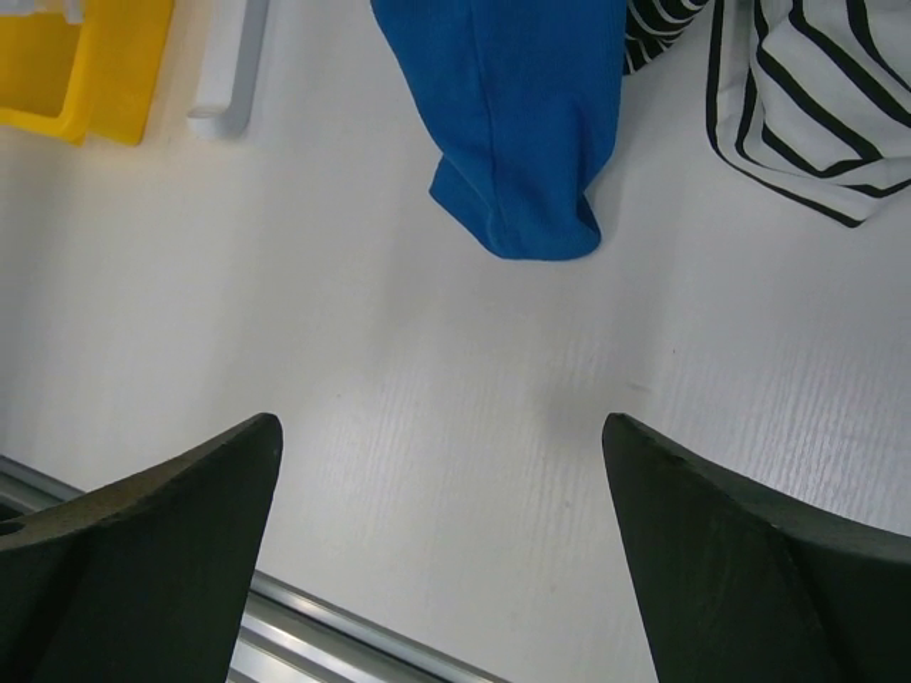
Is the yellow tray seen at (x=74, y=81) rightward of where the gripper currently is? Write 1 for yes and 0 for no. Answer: 0
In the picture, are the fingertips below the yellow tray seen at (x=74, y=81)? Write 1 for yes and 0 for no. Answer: 1
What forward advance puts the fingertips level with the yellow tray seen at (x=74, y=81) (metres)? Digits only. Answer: 0.283
